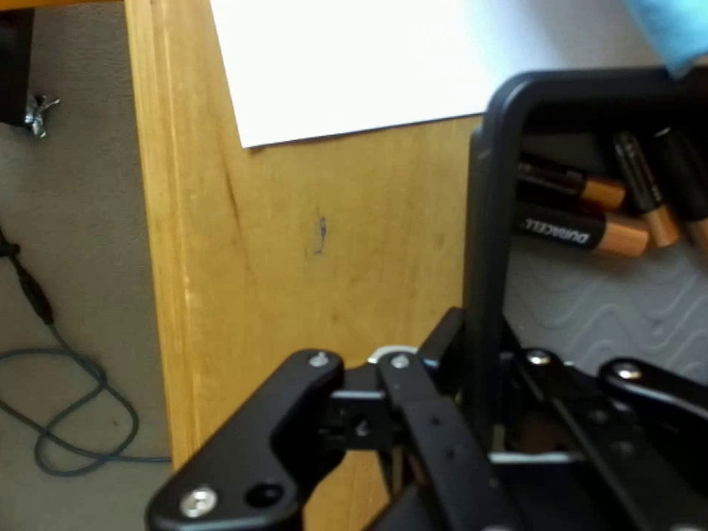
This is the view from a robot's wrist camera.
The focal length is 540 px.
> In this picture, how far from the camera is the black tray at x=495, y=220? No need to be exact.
~13 centimetres.
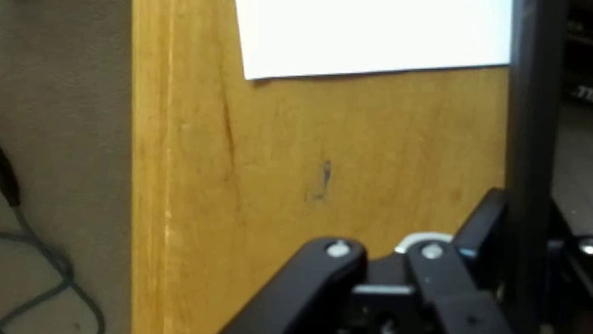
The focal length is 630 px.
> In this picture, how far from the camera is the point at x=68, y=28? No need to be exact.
~100 centimetres.
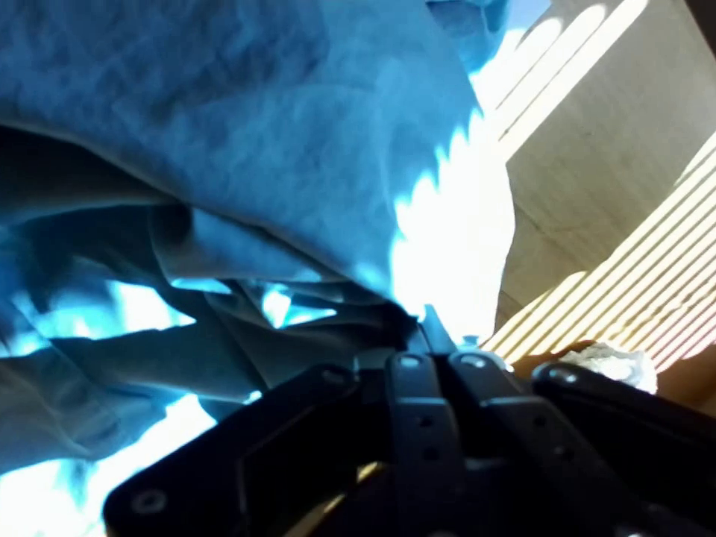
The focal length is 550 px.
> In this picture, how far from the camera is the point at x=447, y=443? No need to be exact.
~9 centimetres.
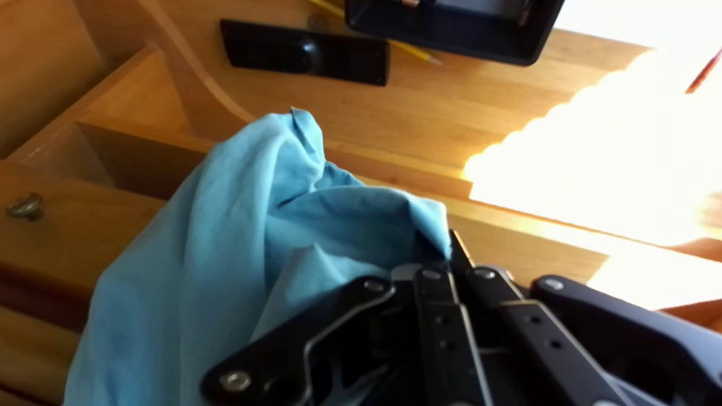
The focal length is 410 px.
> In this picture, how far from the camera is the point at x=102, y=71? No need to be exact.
~55 centimetres.
